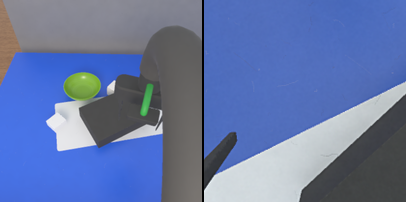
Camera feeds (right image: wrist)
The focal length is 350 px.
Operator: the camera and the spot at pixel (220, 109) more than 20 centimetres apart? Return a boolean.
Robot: true
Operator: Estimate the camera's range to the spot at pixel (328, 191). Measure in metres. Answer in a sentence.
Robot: The spot at pixel (328, 191) is at a depth of 0.322 metres.
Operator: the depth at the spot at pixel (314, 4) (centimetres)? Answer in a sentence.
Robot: Seen from the camera, the spot at pixel (314, 4) lies at a depth of 31.7 centimetres.
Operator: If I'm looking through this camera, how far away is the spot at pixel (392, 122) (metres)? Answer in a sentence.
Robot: The distance between the lens and the spot at pixel (392, 122) is 0.310 metres.
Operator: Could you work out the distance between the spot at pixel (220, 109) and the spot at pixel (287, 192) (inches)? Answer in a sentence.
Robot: The direct distance between the spot at pixel (220, 109) and the spot at pixel (287, 192) works out to 4.5 inches.
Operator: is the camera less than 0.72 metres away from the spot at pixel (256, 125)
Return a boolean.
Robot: true
